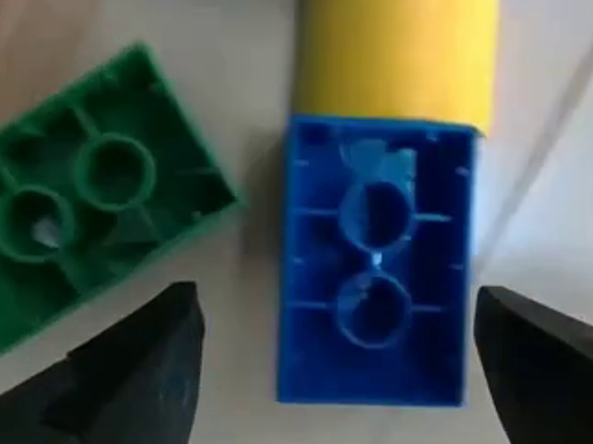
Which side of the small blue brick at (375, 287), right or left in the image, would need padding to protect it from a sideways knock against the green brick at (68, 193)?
Left

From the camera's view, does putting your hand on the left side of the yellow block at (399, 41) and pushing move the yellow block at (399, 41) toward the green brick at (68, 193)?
No

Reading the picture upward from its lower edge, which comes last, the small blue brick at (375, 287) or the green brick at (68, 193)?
The green brick

